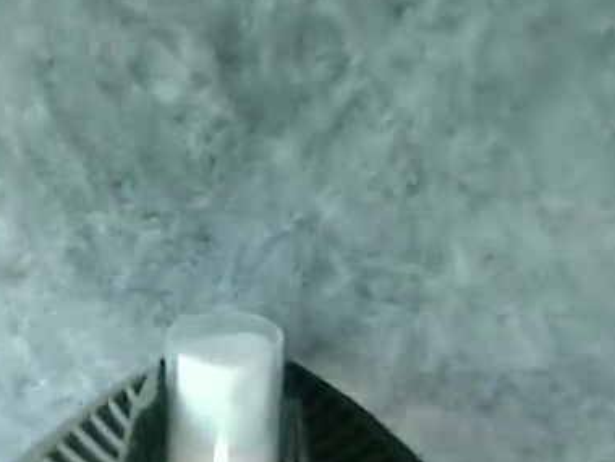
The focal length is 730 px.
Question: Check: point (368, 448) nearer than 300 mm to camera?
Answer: Yes.

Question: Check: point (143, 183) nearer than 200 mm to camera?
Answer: Yes.

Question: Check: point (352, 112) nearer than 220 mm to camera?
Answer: Yes.

